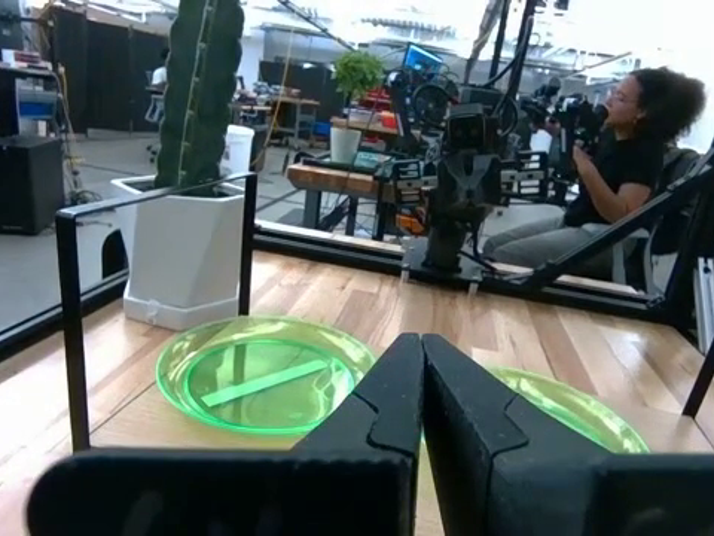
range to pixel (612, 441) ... 33.5 cm
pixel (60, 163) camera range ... 351.1 cm
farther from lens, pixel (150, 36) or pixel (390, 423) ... pixel (150, 36)
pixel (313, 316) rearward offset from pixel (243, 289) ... 11.0 cm
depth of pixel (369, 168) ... 197.4 cm
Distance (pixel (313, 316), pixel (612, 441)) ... 36.7 cm
